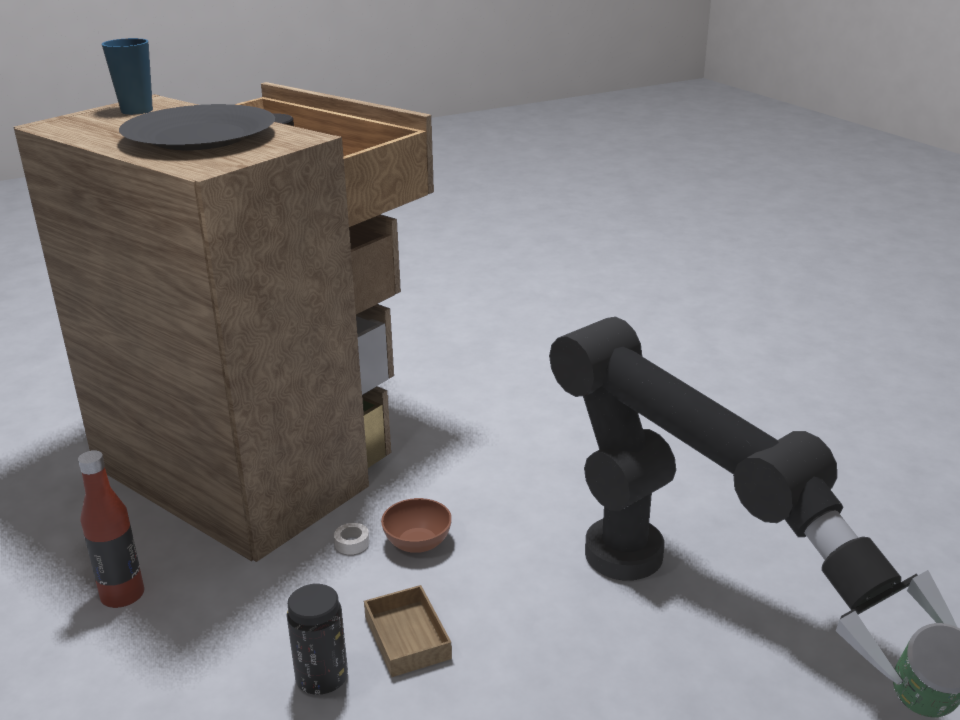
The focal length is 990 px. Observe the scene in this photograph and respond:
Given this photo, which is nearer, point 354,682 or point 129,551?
point 354,682

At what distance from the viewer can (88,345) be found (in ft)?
4.988

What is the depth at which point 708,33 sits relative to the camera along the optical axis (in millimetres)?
4106

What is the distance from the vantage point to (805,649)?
1293 millimetres

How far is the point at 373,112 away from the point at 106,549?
0.765 metres

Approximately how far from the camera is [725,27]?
401.0cm

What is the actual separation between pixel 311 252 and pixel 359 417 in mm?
305

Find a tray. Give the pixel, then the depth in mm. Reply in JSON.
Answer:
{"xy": [407, 630], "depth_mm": 1327}

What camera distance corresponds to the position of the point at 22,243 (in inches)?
102.19

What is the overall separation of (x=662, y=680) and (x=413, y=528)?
0.451 metres

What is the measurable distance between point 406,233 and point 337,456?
1196 millimetres

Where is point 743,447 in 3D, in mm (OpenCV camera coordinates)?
(328, 109, 1235)

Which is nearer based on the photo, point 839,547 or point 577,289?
point 839,547

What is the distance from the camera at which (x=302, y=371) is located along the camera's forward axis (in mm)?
1419

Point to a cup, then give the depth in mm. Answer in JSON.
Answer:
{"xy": [130, 73], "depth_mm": 1434}

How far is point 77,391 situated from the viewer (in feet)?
5.274

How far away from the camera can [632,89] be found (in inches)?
158.56

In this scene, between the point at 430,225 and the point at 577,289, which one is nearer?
the point at 577,289

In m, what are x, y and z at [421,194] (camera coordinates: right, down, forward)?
(-0.092, -0.259, 1.552)
